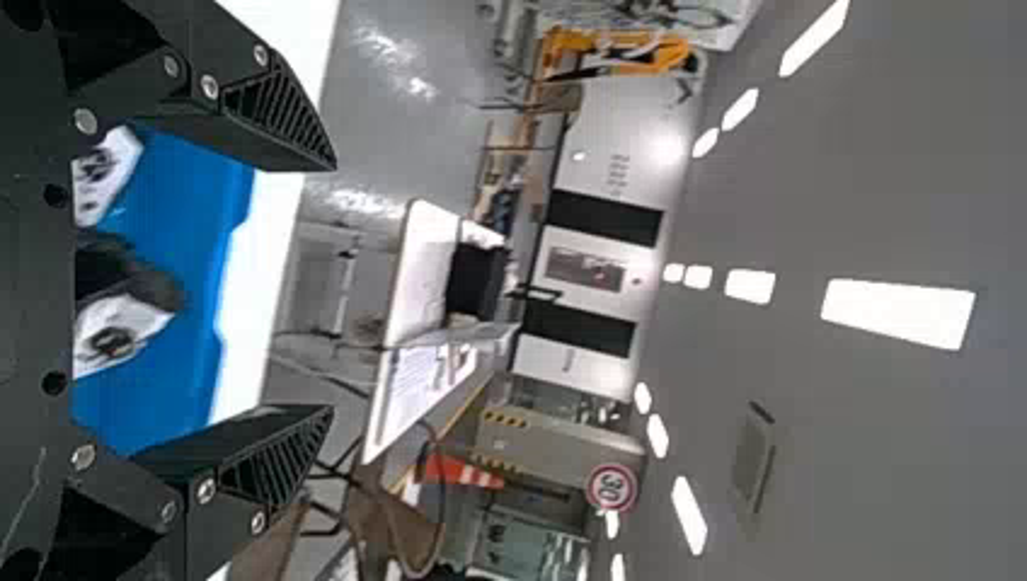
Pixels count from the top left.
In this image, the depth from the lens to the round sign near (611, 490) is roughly 5054 millimeters.
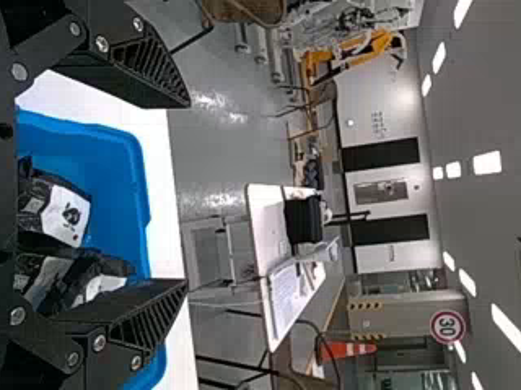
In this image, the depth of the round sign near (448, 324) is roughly 4881 millimeters.
